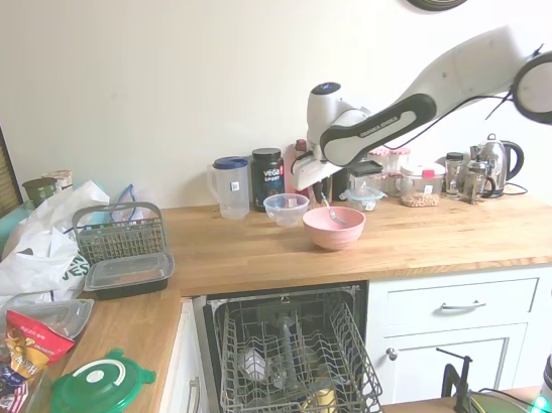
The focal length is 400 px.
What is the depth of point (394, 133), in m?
0.780
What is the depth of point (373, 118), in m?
0.784
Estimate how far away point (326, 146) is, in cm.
85.8
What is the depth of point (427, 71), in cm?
74.1
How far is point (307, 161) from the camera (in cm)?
100.7
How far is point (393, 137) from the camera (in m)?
0.788
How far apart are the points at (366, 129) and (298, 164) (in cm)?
23.8
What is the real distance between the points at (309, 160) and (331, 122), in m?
0.121
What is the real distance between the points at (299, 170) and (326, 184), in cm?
14.0
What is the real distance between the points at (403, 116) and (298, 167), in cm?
31.0
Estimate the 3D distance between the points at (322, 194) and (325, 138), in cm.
28.3
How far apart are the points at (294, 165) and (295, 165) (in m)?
0.003
